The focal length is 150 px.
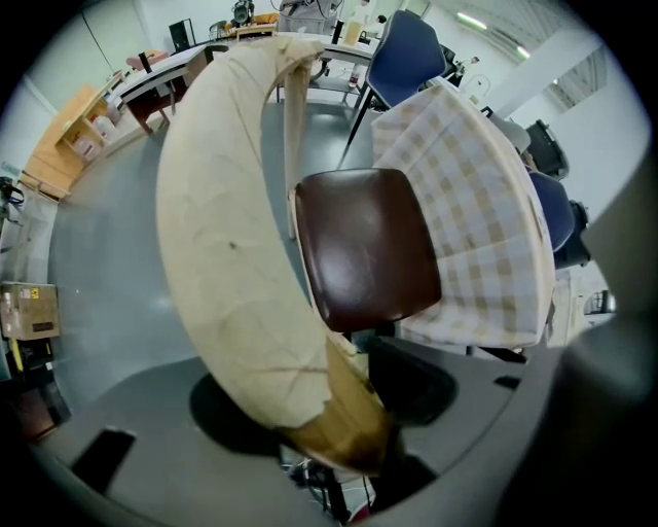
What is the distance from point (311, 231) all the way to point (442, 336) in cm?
42.1

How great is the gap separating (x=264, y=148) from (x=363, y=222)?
2.784 ft

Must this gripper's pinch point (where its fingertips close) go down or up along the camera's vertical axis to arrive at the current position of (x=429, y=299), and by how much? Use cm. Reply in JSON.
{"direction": "down", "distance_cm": 3.0}

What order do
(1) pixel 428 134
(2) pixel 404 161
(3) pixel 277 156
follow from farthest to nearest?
(3) pixel 277 156
(2) pixel 404 161
(1) pixel 428 134

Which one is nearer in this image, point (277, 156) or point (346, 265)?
point (346, 265)

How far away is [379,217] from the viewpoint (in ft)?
1.001

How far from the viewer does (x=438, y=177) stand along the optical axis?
11.63 inches

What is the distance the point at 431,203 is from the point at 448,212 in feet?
0.180

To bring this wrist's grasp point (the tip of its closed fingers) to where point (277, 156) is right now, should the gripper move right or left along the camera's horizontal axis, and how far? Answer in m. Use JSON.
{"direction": "left", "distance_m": 0.280}

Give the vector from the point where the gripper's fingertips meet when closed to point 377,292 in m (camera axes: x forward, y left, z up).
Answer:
(0.193, -0.098, -0.007)

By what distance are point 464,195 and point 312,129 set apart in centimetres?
100.8

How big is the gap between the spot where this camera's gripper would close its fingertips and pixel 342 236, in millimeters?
209

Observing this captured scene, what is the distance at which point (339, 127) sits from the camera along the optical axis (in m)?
0.876

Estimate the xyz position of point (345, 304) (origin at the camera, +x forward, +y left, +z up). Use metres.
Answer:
(0.288, -0.039, -0.078)

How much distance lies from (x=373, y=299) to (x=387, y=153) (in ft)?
1.470

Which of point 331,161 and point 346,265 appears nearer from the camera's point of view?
point 346,265

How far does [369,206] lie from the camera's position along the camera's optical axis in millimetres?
306

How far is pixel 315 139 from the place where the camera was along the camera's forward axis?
818 mm

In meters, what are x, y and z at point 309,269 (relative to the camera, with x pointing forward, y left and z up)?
(0.273, 0.028, -0.011)

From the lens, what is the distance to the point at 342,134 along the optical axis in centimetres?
87.1

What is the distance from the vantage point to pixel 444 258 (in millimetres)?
347

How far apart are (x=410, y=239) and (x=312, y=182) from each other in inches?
9.63

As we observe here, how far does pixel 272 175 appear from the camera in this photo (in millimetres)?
728

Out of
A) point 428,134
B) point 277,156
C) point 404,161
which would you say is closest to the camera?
point 428,134

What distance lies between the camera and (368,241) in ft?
0.967

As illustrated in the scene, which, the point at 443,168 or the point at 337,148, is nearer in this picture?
the point at 443,168

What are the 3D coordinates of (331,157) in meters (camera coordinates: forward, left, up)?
(0.825, -0.037, 0.632)
